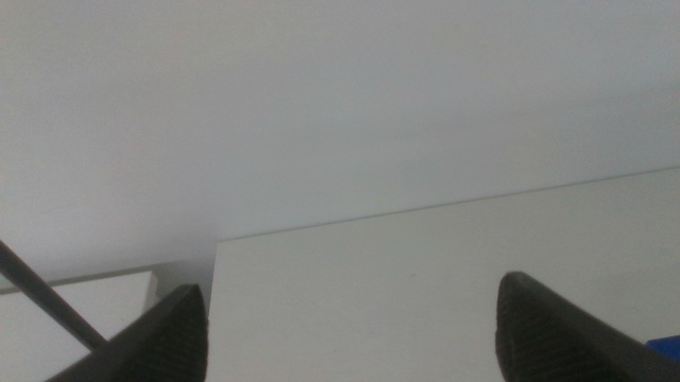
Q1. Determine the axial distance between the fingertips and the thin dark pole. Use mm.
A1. 286 millimeters

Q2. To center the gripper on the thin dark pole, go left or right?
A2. left

